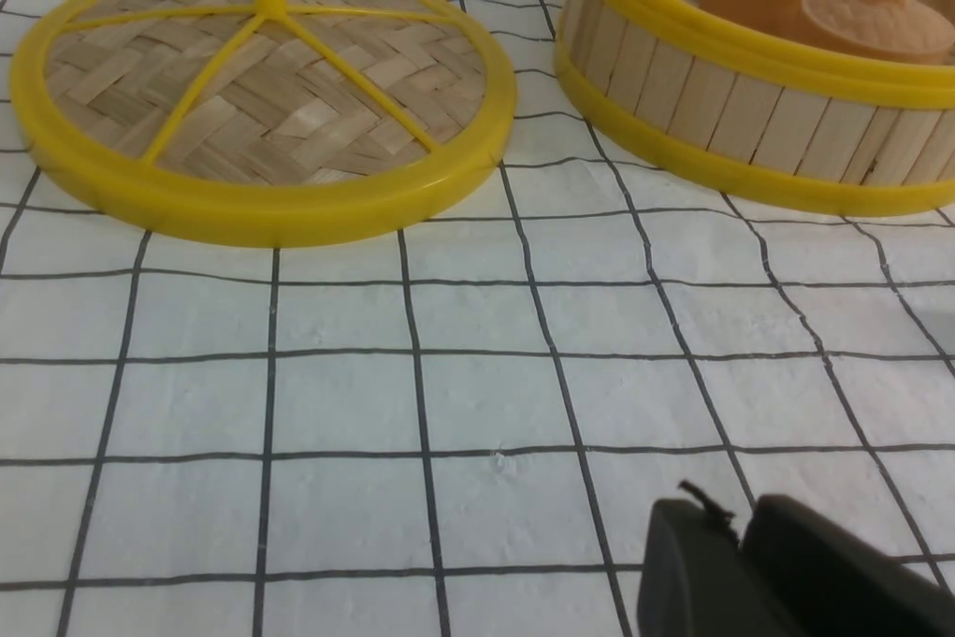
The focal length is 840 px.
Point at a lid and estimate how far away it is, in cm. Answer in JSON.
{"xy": [262, 123], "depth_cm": 32.6}
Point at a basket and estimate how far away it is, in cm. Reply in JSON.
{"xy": [777, 123], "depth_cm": 34.0}
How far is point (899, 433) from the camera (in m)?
0.278
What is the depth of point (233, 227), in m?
0.307
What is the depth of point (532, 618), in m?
0.221
